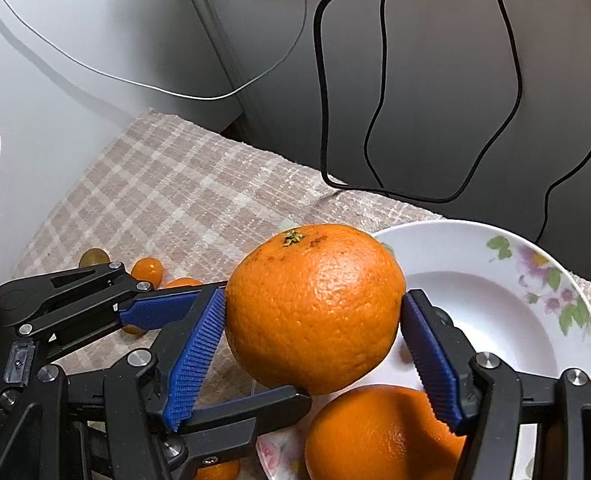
which nearer the spot at pixel (95,162) vs the spot at pixel (301,207) = the spot at pixel (301,207)
far object the spot at pixel (78,70) vs the spot at pixel (397,303) = the spot at pixel (78,70)
the spot at pixel (545,274) distance from lens = 14 cm
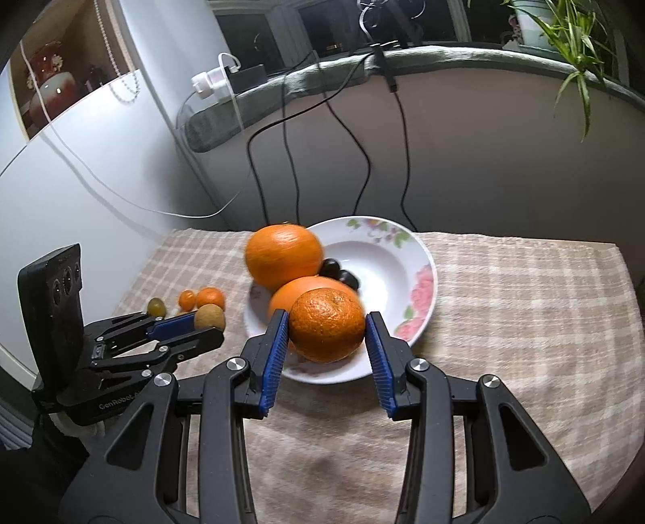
which nearer the spot at pixel (408,316) vs the spot at pixel (196,373) = the spot at pixel (408,316)
far object the spot at pixel (227,406) vs the spot at pixel (229,72) = the spot at pixel (229,72)
the spot at pixel (260,238) distance from lens = 21 cm
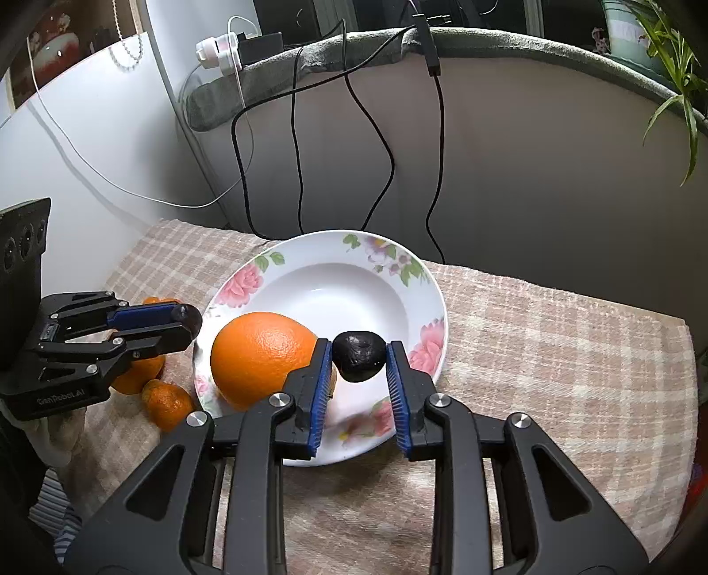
which nearer the spot at pixel (135,243) vs the spot at pixel (240,338) = the spot at pixel (240,338)
far object the spot at pixel (460,488) vs the spot at pixel (159,423) = the spot at pixel (159,423)
the spot at pixel (491,270) distance from lens = 36 cm
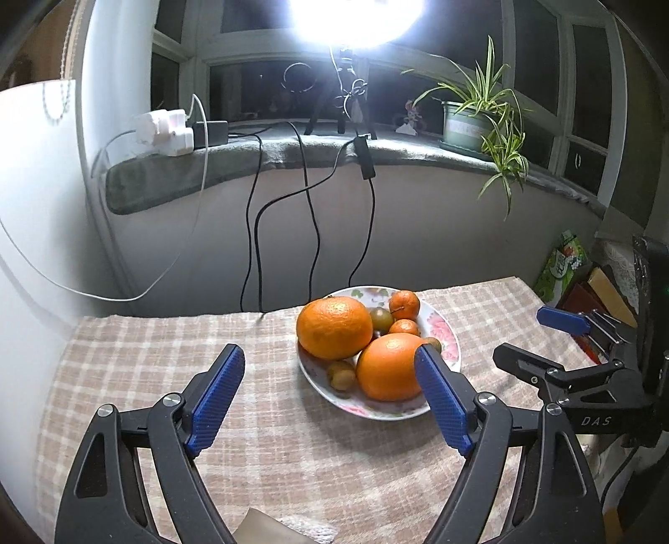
which nearer the spot at pixel (504,356) vs the spot at pixel (165,269) = the spot at pixel (504,356)
far object the spot at pixel (123,178) vs the spot at pixel (504,196) = the spot at pixel (504,196)
the spot at pixel (548,331) distance from lens = 30 cm
